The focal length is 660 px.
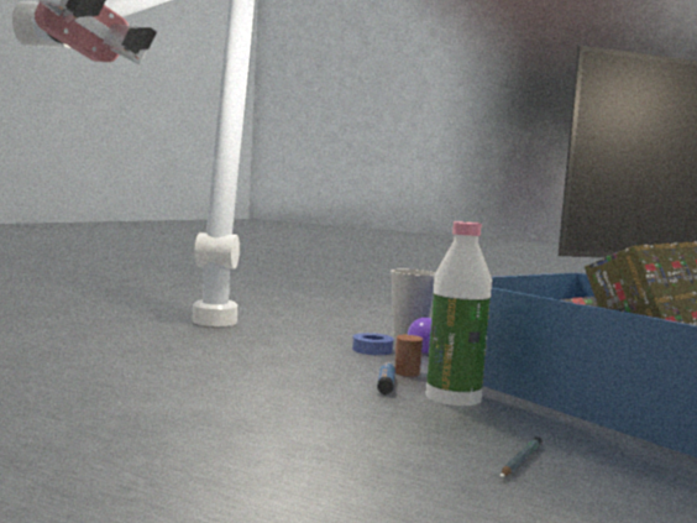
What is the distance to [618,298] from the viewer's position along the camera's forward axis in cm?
69.9

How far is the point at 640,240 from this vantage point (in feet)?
4.070

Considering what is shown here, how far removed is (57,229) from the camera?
272.7 centimetres

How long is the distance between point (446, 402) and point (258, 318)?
48.8cm

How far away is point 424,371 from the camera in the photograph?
33.67 inches

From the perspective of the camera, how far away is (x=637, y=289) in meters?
0.683

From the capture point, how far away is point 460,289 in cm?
71.0

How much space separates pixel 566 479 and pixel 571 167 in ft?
2.473

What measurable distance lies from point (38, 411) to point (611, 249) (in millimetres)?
994

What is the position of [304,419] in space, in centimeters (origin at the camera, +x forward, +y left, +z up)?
(64.8, 4.3, -15.5)

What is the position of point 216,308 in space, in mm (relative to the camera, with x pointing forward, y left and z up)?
(1030, 205, -73)

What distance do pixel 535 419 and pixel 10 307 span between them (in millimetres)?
865

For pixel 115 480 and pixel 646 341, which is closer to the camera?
pixel 115 480

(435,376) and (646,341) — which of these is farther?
(435,376)

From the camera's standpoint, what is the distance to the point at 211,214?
1.043 meters

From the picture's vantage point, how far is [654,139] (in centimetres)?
122.3

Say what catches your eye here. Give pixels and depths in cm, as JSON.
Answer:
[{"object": "cylinder", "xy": [408, 355], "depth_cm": 82.2}, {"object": "monitor", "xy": [648, 153], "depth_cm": 122.3}, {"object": "cup", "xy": [410, 298], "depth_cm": 99.6}, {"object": "marker", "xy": [386, 378], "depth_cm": 74.3}]
